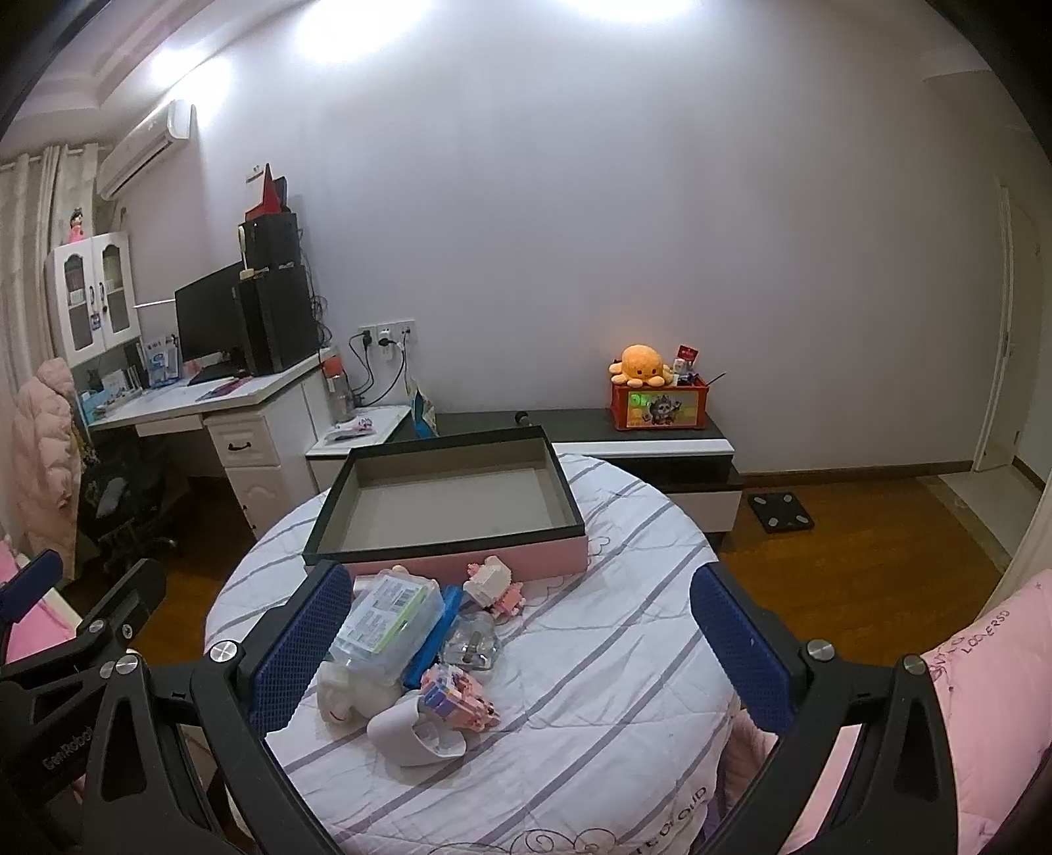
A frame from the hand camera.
(1) The plush octopus vs the label: which is smaller in real life?
a) the plush octopus
b) the label
Solution: b)
(2) Does the plush octopus appear to the left or to the right of the label in the frame?
a) left
b) right
Solution: b)
(3) Starting at the label in the picture, would you move down or up to reach the box at pixel (648, 408)?
a) down
b) up
Solution: b)
(4) vertically in the picture, does the plush octopus go down or up to reach the label?
a) down
b) up
Solution: a)
